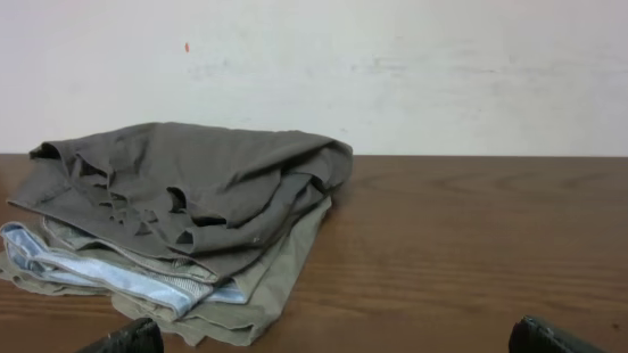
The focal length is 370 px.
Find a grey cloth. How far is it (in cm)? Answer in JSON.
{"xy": [184, 191], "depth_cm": 30.5}
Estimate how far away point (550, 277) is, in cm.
37.2
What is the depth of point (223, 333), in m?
0.300
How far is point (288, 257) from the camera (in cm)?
36.3
